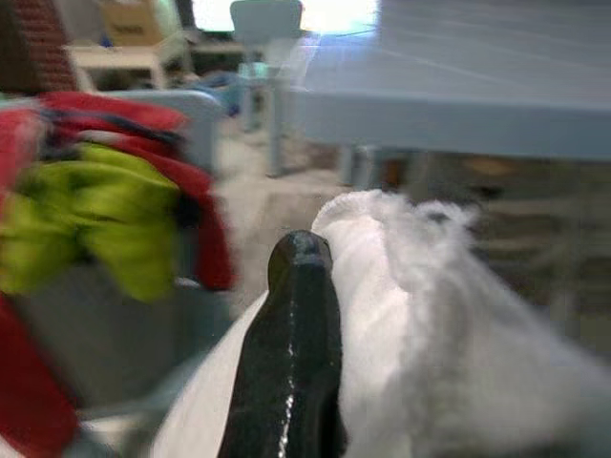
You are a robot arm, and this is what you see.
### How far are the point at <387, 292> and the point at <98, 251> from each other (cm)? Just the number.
33.2

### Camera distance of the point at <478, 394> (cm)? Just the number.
7.0

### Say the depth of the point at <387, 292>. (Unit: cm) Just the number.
7.5

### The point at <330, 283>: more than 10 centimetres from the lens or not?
No.

